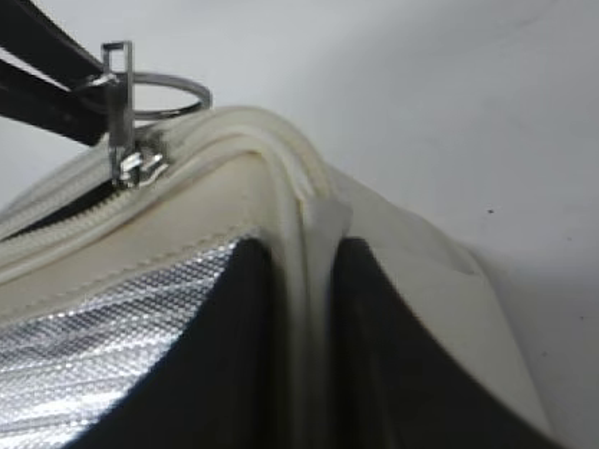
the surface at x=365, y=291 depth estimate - 9.9 centimetres
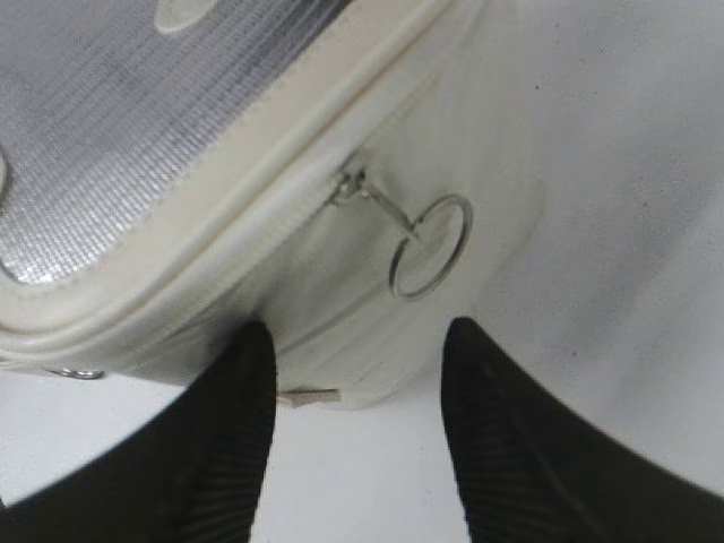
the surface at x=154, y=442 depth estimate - 7.6 centimetres
